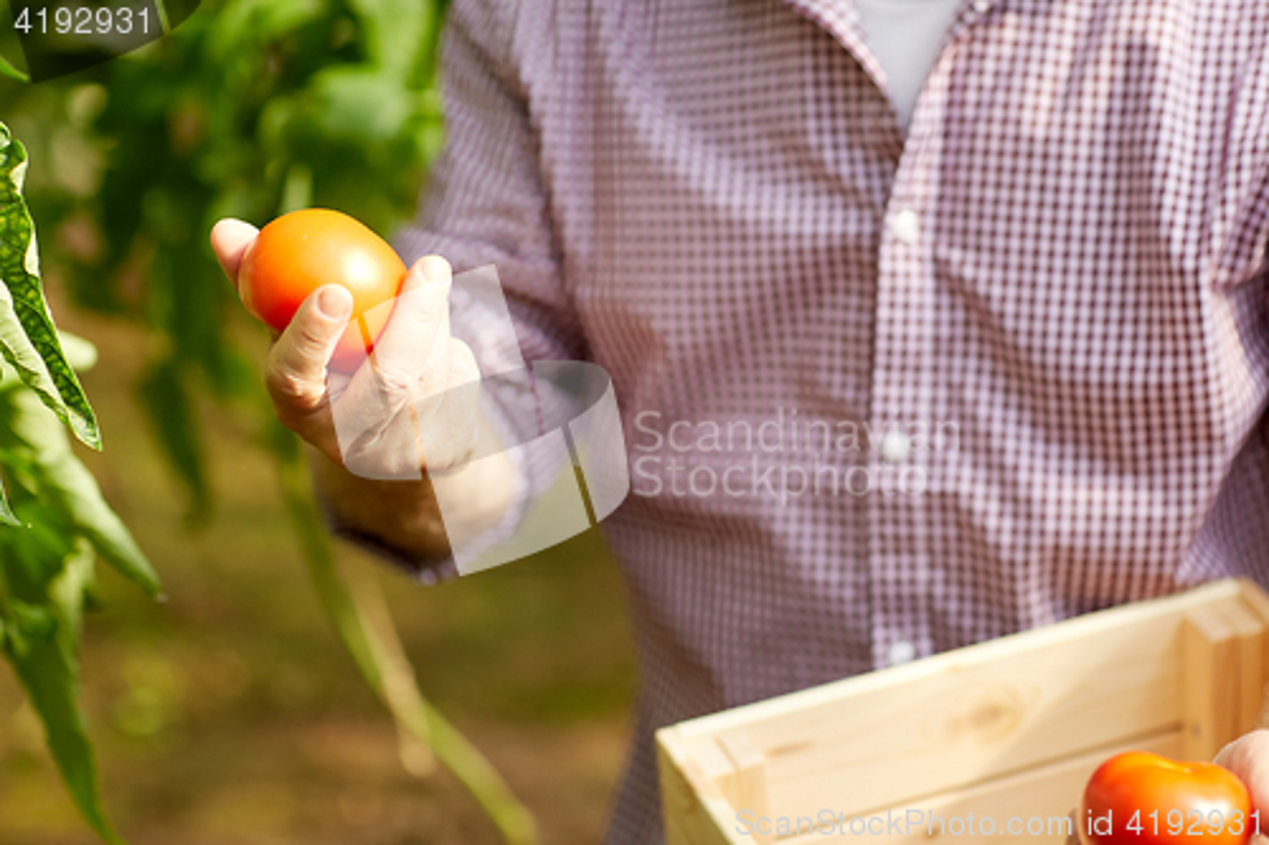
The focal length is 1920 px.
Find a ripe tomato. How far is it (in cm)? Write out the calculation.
Location: (318, 265)
Edges: (247, 249), (392, 298)
Size in the image = sqrt((392 - 247)**2 + (298 - 249)**2) = 153 px
Physical size ~ 6.5 cm
Distance from the camera = focal length * physical size / size in the image = 1920 * 6.5 / 153 = 81.6 cm
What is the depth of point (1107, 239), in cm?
95.4
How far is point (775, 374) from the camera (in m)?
1.024
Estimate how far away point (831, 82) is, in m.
0.981
